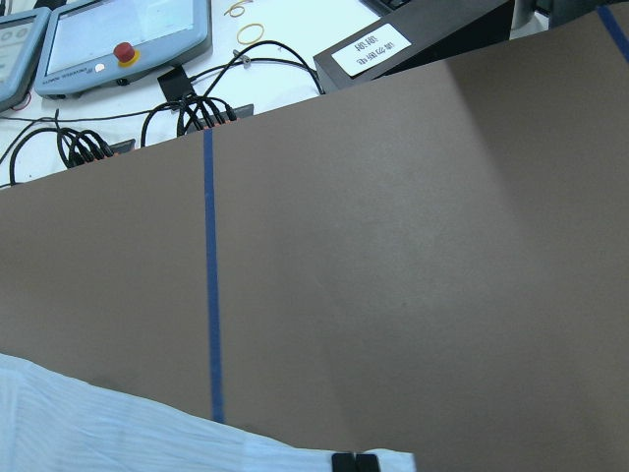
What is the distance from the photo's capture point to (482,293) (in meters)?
0.336

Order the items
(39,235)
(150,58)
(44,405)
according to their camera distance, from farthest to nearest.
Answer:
1. (150,58)
2. (39,235)
3. (44,405)

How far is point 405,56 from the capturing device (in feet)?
1.670

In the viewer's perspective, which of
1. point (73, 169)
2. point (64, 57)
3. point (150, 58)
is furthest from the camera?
point (64, 57)

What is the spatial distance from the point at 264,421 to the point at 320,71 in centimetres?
39.6

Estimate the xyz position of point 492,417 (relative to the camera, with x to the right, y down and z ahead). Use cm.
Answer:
(11.6, 12.0, 29.8)

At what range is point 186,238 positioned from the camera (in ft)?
1.388

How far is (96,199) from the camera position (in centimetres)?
47.3

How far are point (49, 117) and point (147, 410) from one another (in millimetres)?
577

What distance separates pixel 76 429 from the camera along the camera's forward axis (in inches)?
14.16

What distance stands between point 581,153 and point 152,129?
54.1 cm

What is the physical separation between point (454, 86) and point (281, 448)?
0.347m

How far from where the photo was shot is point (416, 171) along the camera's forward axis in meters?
0.397

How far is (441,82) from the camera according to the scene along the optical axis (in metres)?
0.435

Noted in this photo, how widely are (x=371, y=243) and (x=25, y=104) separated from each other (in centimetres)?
69.0

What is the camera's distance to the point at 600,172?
0.357m

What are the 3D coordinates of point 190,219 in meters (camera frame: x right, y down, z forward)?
(-0.119, -0.014, 0.432)

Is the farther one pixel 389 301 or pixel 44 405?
pixel 44 405

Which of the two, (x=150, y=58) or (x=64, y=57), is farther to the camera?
(x=64, y=57)

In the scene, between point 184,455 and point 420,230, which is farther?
point 420,230

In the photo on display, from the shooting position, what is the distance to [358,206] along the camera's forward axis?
0.395 metres

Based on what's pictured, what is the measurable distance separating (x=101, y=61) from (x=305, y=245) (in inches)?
20.79

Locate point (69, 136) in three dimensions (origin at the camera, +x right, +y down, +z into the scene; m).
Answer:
(-0.320, -0.128, 0.589)
